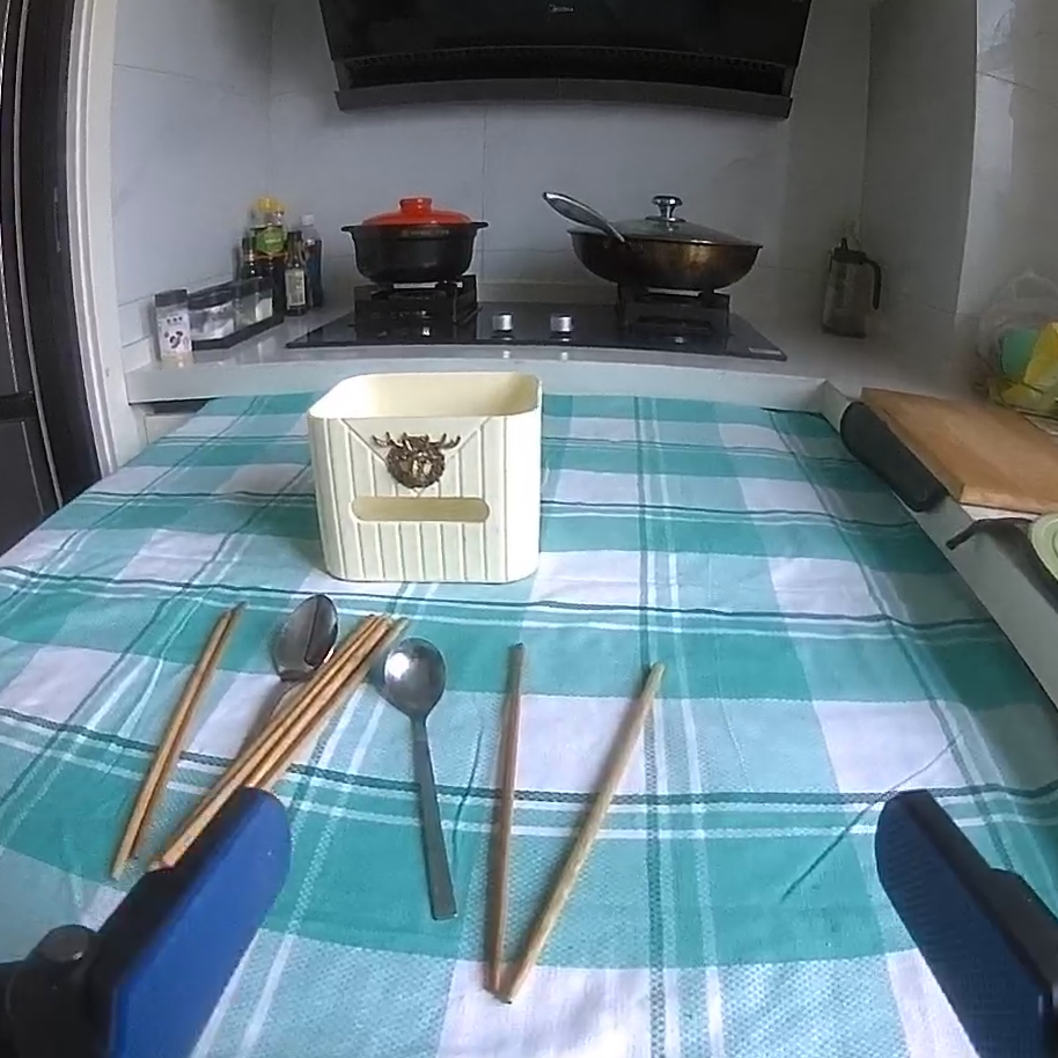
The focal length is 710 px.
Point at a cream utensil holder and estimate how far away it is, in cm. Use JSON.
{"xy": [427, 467], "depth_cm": 46.5}
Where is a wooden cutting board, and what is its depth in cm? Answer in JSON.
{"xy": [986, 452], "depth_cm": 59.6}
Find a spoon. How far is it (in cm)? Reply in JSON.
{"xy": [414, 666], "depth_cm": 39.4}
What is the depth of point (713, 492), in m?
0.674
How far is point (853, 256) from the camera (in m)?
1.193
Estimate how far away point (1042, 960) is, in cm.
6.2
